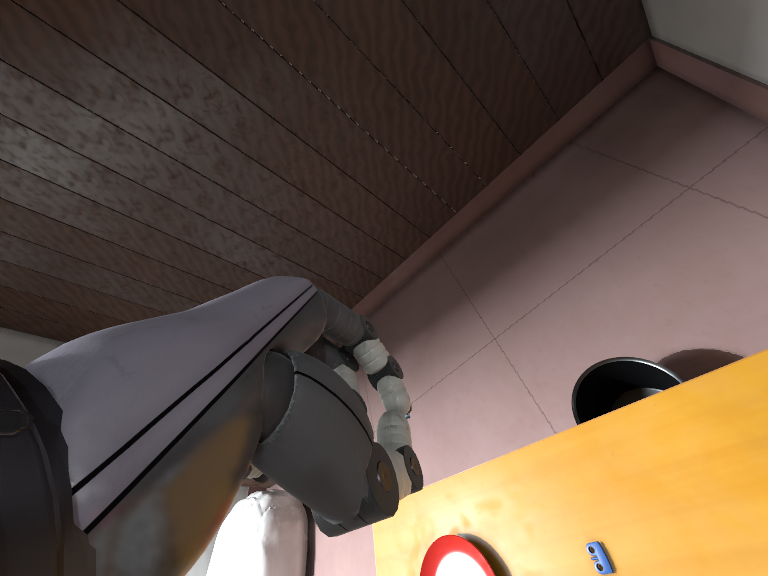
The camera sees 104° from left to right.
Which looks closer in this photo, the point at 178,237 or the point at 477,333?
the point at 477,333

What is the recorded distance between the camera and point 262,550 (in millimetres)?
1071

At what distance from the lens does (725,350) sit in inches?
22.84

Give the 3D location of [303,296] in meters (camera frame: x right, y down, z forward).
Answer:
(-0.029, 0.003, 0.108)

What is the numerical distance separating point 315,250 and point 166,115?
61.0cm

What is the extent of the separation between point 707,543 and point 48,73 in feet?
4.536

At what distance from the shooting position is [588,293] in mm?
808

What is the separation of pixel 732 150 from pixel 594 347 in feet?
1.809

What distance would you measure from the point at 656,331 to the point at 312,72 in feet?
3.497

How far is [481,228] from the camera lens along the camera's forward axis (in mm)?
1213

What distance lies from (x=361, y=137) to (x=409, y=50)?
25.9 centimetres

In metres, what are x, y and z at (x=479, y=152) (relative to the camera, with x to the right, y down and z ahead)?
(0.331, -0.469, 1.046)

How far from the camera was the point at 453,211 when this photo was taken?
119.8cm

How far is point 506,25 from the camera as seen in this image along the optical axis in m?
0.813

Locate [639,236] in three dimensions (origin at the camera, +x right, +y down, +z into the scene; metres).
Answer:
(0.654, -0.132, 0.773)

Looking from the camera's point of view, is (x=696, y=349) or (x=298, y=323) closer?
(x=298, y=323)

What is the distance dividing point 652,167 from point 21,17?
5.196 ft

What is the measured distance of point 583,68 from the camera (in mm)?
909

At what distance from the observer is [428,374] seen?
1105mm

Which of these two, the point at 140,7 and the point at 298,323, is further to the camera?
the point at 140,7

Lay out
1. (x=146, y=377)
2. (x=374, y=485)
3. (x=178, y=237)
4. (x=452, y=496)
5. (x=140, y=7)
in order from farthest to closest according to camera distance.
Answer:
(x=178, y=237) → (x=140, y=7) → (x=452, y=496) → (x=374, y=485) → (x=146, y=377)

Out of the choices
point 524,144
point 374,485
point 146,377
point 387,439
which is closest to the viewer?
point 146,377

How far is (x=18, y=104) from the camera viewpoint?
792mm
